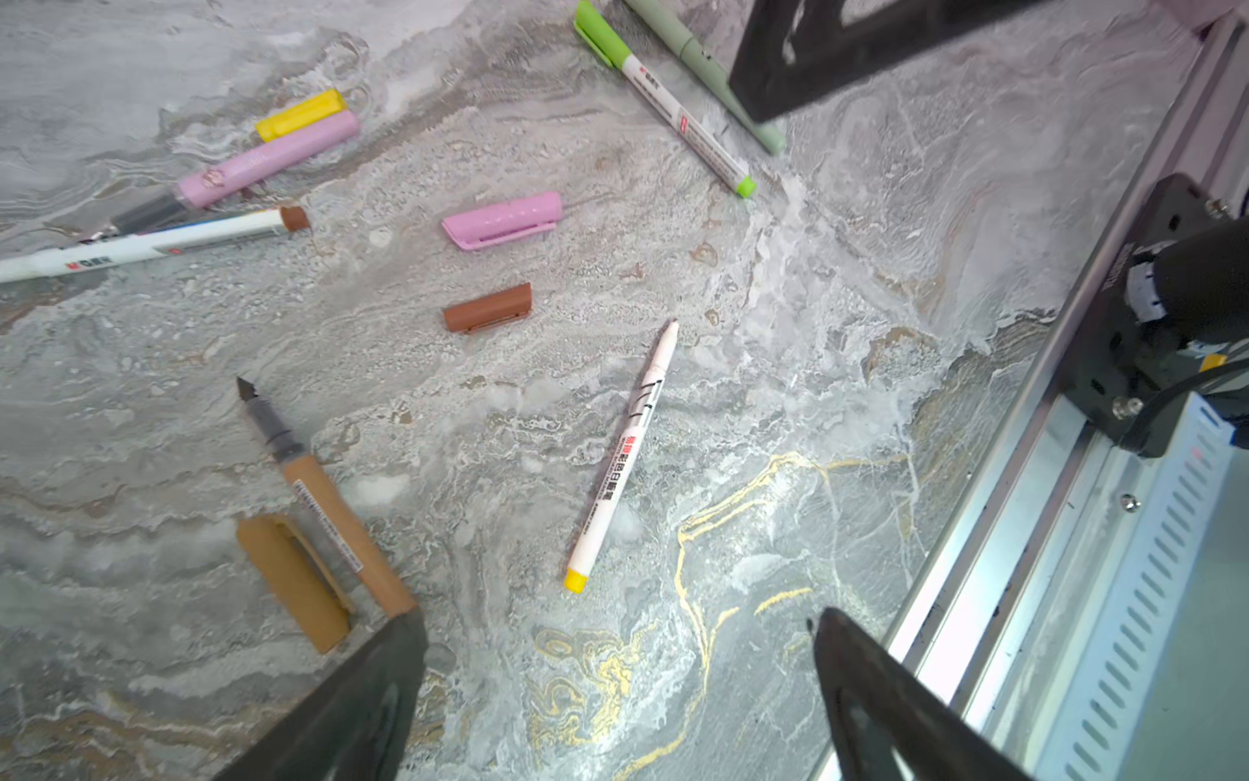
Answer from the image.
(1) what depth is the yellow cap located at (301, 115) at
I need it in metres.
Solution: 0.210 metres
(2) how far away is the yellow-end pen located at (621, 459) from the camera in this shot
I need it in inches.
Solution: 8.0 inches
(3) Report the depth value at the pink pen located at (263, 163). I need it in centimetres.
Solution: 20.6 centimetres
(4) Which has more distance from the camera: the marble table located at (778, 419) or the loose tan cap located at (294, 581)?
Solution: The marble table
